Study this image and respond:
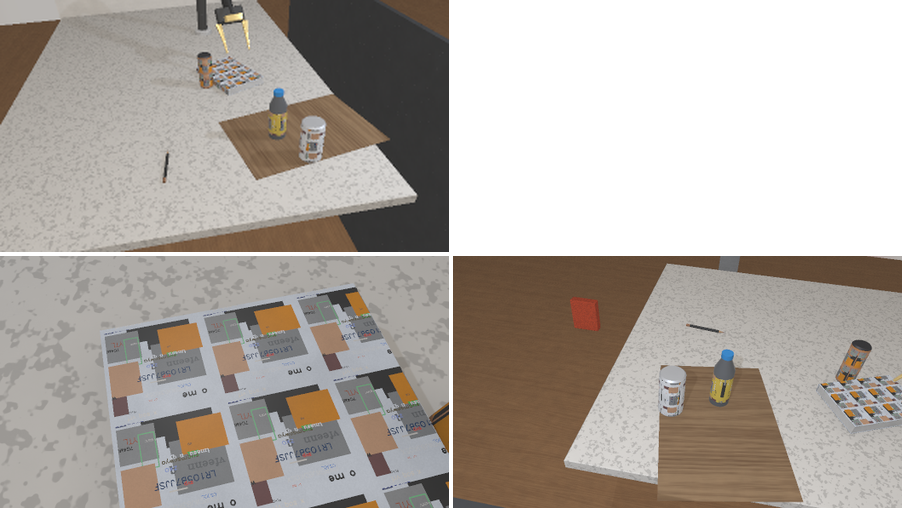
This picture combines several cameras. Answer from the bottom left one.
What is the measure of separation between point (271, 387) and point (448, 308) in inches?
6.31

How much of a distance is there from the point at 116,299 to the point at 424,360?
217mm

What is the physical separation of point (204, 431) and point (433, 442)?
4.64 inches

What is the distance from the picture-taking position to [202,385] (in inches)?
8.23

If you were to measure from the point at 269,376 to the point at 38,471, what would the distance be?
5.60 inches

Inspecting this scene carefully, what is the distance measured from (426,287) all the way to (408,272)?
0.72 inches

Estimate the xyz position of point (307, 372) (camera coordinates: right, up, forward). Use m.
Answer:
(0.047, 0.005, 0.215)

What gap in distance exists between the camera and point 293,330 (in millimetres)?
229

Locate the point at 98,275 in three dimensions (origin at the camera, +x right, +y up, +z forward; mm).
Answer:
(-96, 82, 280)

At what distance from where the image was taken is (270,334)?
8.92 inches

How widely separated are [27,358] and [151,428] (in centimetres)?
11.2

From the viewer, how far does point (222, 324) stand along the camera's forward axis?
0.23 metres

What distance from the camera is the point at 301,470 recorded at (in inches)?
7.44

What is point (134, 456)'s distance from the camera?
189mm

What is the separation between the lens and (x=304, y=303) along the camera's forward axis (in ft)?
0.78

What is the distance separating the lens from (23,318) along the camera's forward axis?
260 millimetres

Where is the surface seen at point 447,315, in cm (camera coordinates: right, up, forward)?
(15.9, 4.7, 27.2)

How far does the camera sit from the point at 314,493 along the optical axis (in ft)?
0.60
